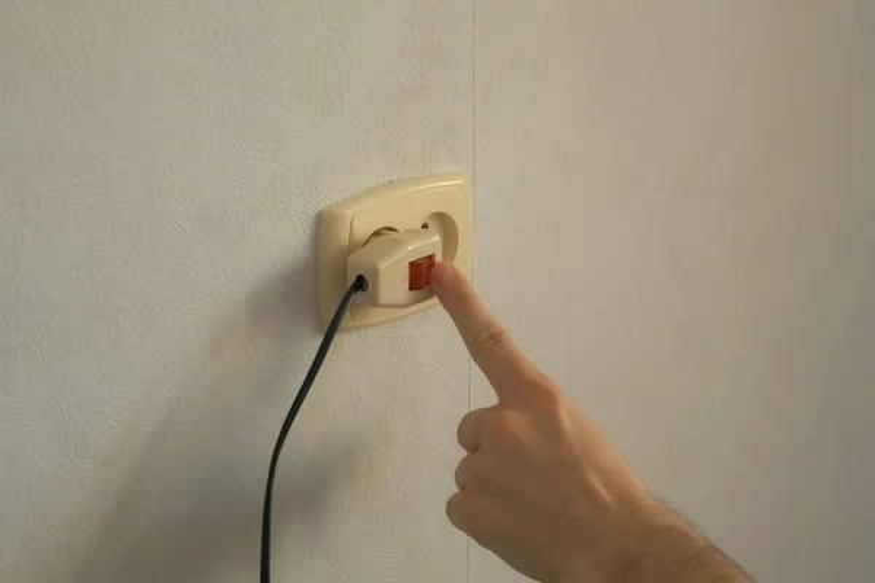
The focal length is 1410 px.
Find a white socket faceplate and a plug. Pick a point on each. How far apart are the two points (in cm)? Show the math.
White socket faceplate: pixel (398, 216), depth ≈ 71.9 cm
Plug: pixel (397, 267), depth ≈ 69.6 cm
Difference across the image ≈ 2.6 cm
Depth difference = 71.9 − 69.6 = 2.3 cm
Distance = √(difference across the image² + depth difference²) = √(2.6² + 2.3²) = 3.5 cm
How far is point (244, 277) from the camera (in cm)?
67.7
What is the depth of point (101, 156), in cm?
62.3
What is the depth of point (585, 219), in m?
0.83
